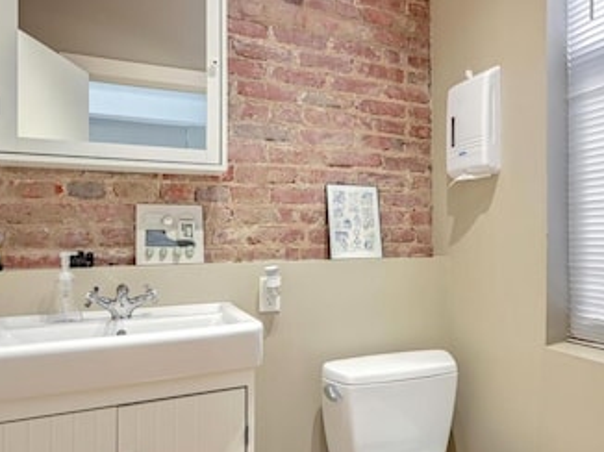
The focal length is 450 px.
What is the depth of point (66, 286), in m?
1.376
